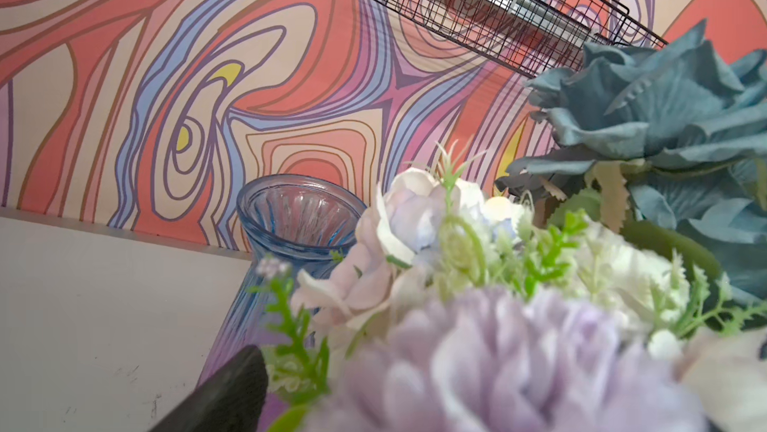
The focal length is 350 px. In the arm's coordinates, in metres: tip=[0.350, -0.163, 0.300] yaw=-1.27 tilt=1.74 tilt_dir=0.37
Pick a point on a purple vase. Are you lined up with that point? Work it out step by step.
Purple vase: pixel (298, 214)
Spot straight below the gripper: below the image
Offset right in the image: about -0.085 m
Offset up in the image: about 0.209 m
Image right, in the arm's axes = (cos(yaw), sin(yaw)) = (cos(-1.27), sin(-1.27)) = (0.296, -0.955)
Image up, in the arm's axes = (-sin(yaw), cos(yaw)) = (0.955, 0.296)
Move = offset right * image right + offset up * image up = -0.085 * (0.296, -0.955) + 0.209 * (0.955, 0.296) = (0.174, 0.143) m
New position = tip + move = (0.350, -0.163) + (0.174, 0.143) = (0.524, -0.020) m
Distance to move = sqrt(0.174^2 + 0.143^2) = 0.225 m
Lined up (within 0.02 m)? 0.225 >= 0.02, so no
